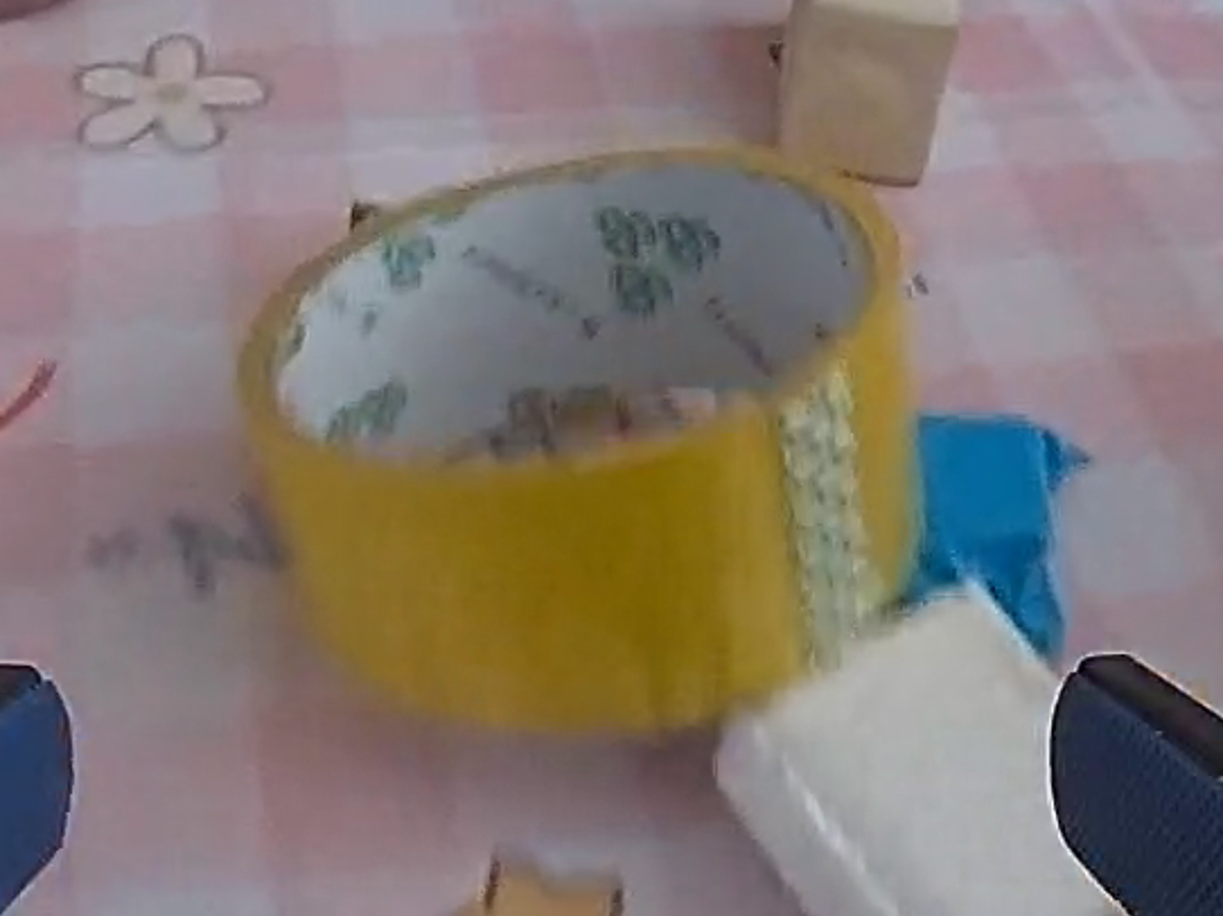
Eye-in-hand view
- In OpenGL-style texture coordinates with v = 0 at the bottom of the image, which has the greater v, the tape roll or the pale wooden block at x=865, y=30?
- the pale wooden block
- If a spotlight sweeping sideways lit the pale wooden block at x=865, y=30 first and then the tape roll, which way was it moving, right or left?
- left
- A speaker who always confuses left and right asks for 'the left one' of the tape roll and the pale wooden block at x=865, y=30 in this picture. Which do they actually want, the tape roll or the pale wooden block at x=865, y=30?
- the pale wooden block
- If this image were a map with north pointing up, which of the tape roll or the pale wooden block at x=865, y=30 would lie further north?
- the pale wooden block
